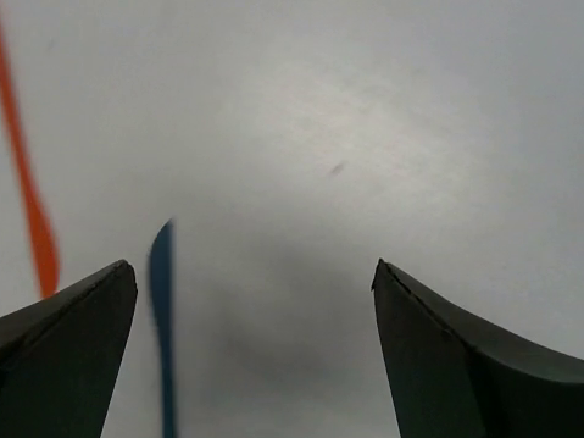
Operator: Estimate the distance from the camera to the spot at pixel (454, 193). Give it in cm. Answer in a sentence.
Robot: From the viewpoint of this photo, the spot at pixel (454, 193) is 24.2 cm away.
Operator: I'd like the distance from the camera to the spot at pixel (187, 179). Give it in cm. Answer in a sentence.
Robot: The spot at pixel (187, 179) is at a depth of 24.6 cm.
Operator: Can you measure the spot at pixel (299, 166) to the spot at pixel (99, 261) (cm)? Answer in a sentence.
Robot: The spot at pixel (299, 166) and the spot at pixel (99, 261) are 11.8 cm apart.
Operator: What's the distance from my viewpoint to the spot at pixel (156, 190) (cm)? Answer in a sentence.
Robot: The z-distance from the camera to the spot at pixel (156, 190) is 24.7 cm.
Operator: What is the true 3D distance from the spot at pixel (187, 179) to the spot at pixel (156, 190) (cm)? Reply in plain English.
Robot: Straight-line distance, the spot at pixel (187, 179) to the spot at pixel (156, 190): 1.7 cm.
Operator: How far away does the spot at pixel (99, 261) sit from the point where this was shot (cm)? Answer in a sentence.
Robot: The camera is separated from the spot at pixel (99, 261) by 25.1 cm.
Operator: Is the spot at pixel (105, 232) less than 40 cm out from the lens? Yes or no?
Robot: yes
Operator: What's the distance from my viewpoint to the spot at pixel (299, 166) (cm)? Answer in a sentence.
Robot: From where the picture was taken, the spot at pixel (299, 166) is about 24.4 cm away.
